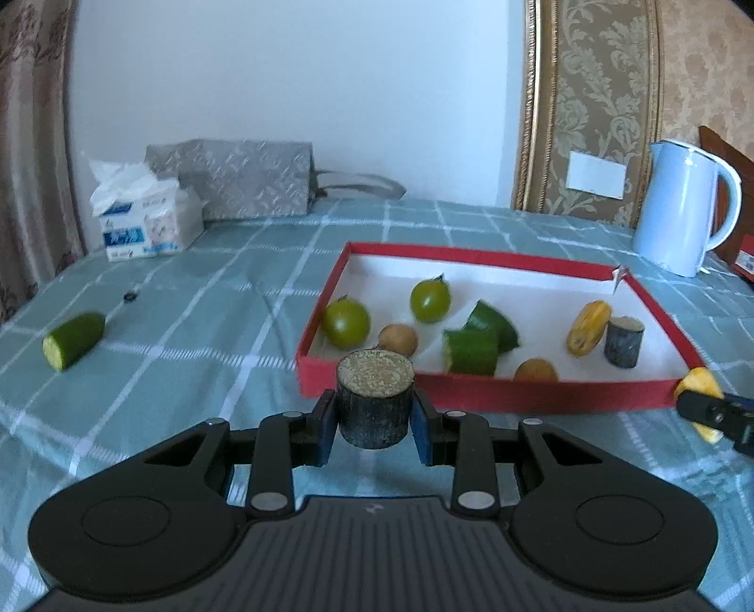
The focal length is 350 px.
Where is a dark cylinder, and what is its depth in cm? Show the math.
Position in the image: (375, 379)
Endpoints: (375, 349), (375, 449)
Apparent size = 449 − 349 = 100 px
Physical size ≈ 4.3 cm
Distance = focal length × physical size ÷ apparent size = 350 × 4.3 ÷ 100 = 15.1 cm
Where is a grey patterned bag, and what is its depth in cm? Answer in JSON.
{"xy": [244, 179], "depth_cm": 49.5}
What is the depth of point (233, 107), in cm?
68.8
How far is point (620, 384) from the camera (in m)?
0.179
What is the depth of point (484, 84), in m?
0.656
